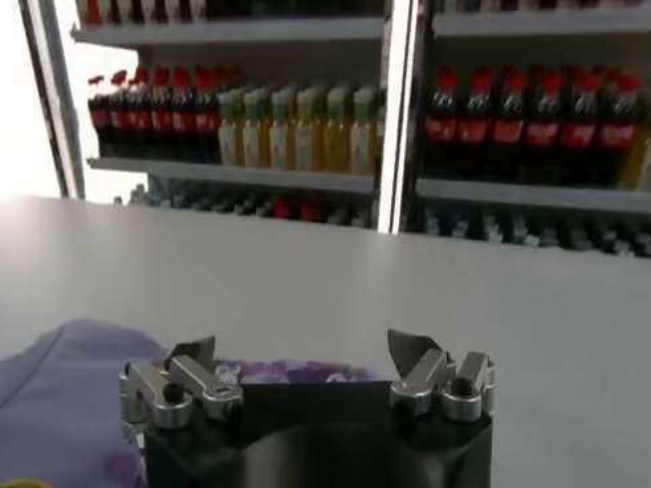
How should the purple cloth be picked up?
Pinch a loose fold and lift gently.

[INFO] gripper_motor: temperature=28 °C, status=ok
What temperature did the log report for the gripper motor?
The log reported a gripper motor temperature of 28 °C.

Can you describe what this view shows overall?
A gripper is held over a plain pale surface, with purple cloth near the bottom of the view. Behind the surface are lit shelves stocked with rows of bottled drinks. The background is somewhat blurry.

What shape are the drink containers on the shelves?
They are upright bottles, roughly cylindrical with narrower necks.

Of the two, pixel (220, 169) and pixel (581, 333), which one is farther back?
Pixel (220, 169).

